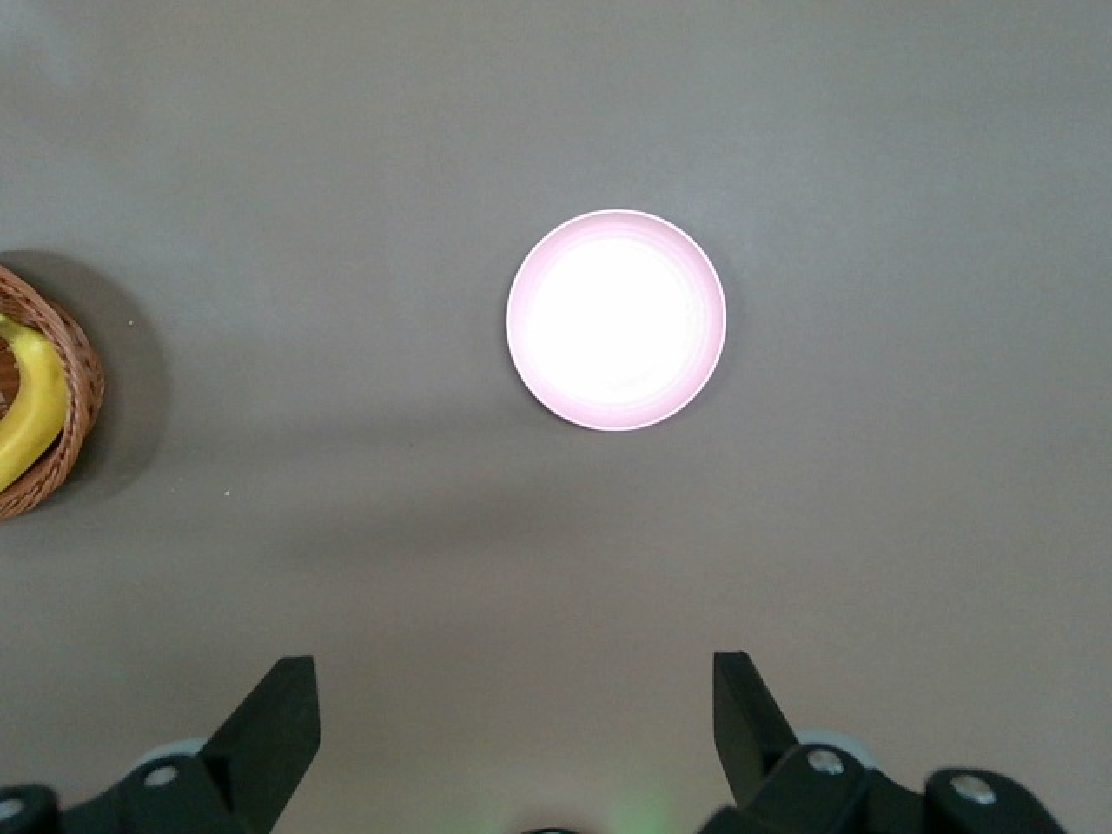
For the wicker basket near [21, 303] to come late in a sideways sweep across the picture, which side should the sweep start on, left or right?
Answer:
right
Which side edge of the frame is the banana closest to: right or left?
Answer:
left
